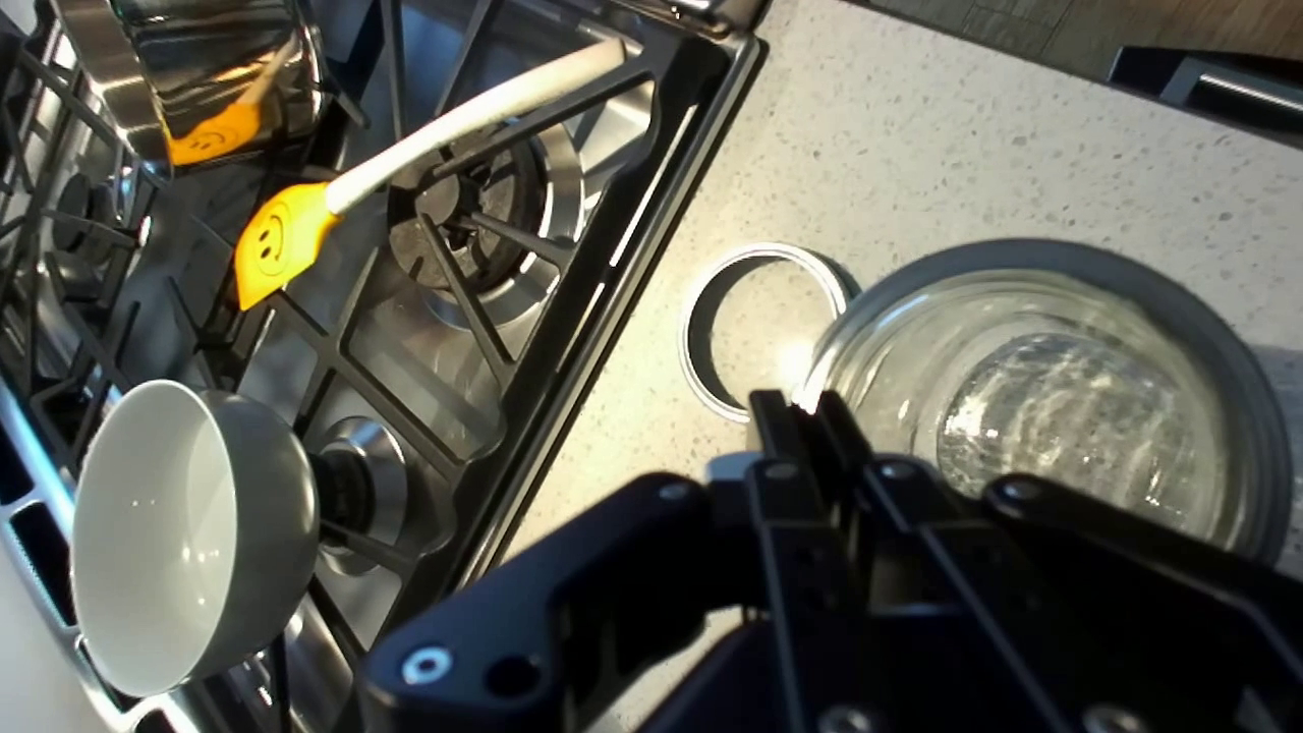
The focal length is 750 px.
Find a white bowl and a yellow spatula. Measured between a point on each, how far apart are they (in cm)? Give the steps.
White bowl: at (281, 509), depth ≈ 42.1 cm
Yellow spatula: at (286, 245), depth ≈ 48.5 cm
Offset in the image plane ≈ 16.2 cm
Depth offset = 48.5 - 42.1 = 6.4 cm
Distance = sqrt(offset in the image plane^2 + depth offset^2) = sqrt(16.2^2 + 6.4^2) = 17.4 cm
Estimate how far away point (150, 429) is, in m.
0.470
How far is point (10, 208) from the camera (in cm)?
77.0
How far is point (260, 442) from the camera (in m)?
0.425
